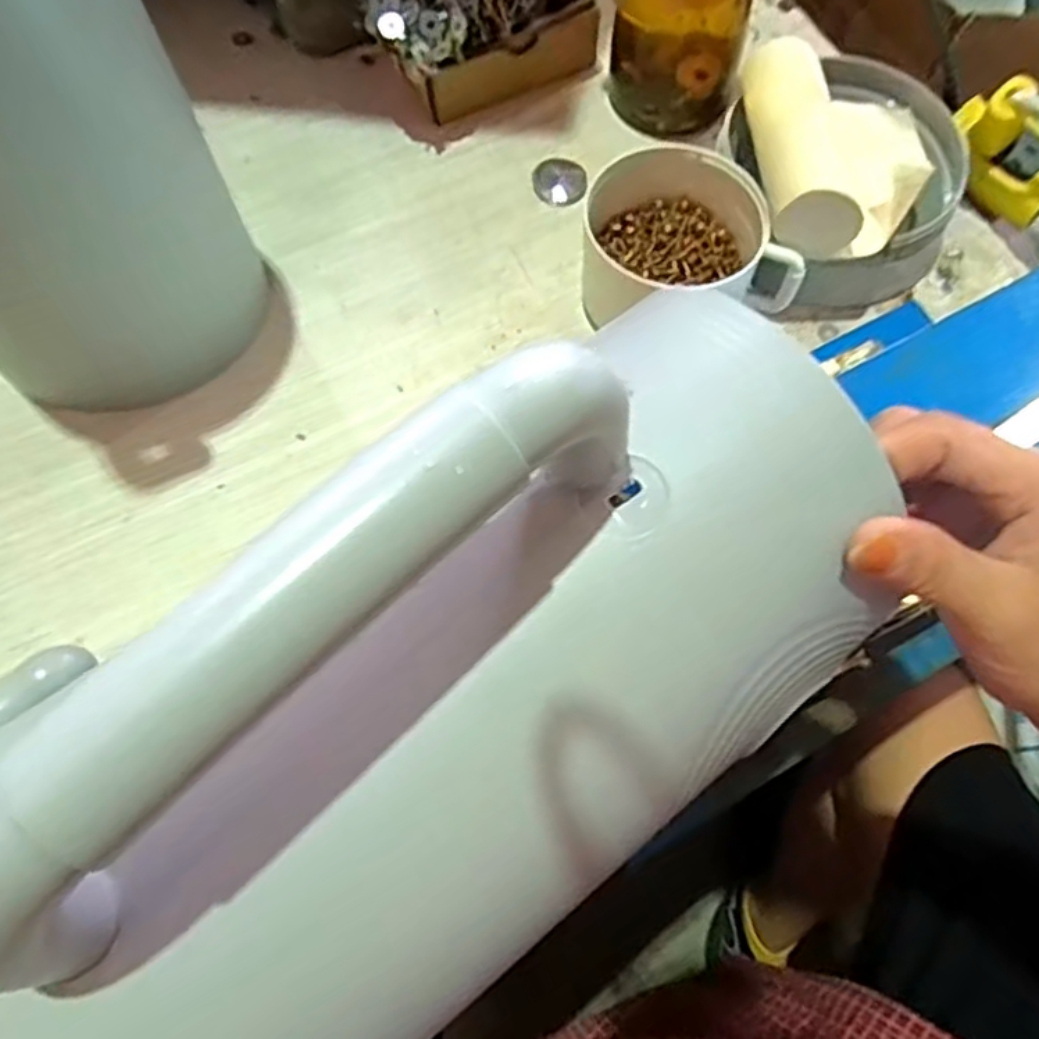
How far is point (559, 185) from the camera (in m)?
0.606
